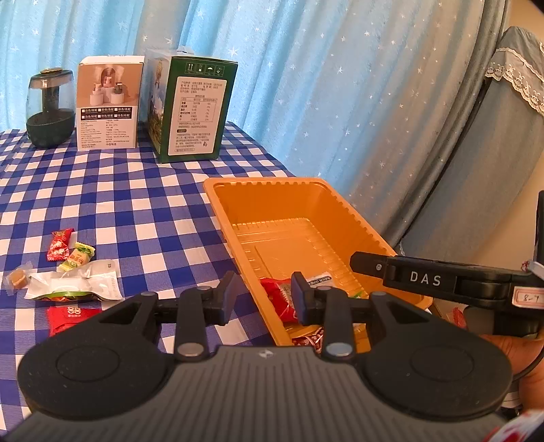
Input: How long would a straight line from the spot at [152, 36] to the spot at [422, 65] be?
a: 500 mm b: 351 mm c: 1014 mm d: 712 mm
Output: c
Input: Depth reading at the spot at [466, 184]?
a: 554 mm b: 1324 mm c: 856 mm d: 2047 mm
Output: c
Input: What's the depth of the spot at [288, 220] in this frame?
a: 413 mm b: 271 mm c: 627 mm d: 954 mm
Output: a
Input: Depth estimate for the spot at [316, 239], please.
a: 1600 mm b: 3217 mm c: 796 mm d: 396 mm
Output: d
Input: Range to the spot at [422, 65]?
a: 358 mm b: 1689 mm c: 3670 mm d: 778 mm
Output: d
